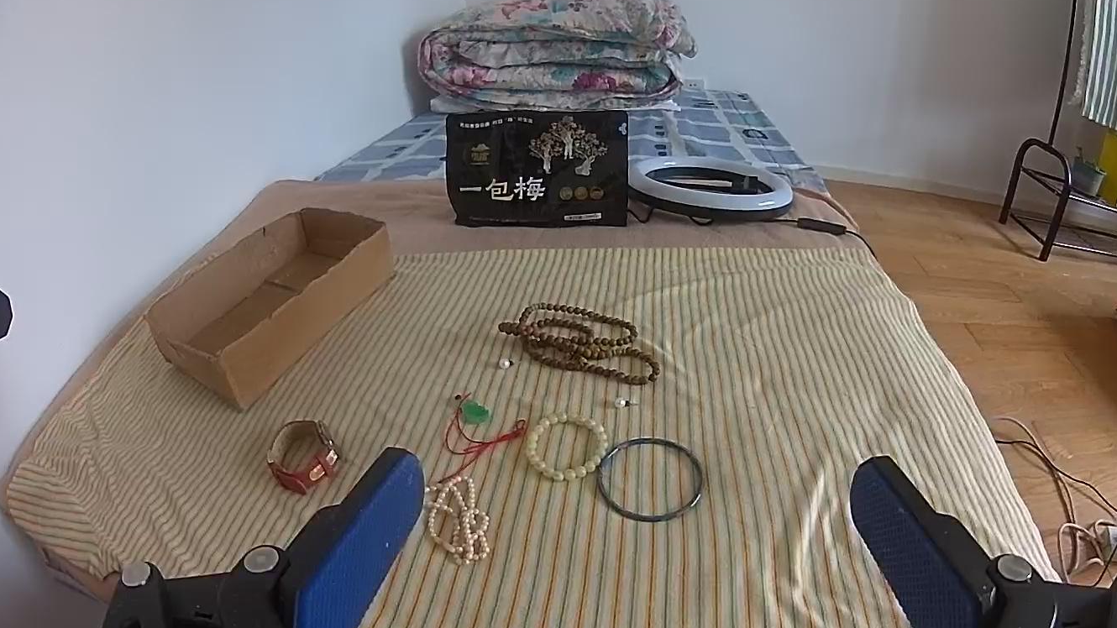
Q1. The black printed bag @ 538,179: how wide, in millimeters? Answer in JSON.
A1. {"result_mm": 148}

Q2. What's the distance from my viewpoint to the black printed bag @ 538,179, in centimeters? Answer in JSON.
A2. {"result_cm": 63.2}

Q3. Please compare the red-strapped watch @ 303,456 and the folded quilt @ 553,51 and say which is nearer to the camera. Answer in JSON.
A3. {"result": "red-strapped watch"}

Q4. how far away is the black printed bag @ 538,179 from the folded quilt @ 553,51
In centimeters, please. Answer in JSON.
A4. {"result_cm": 79.8}

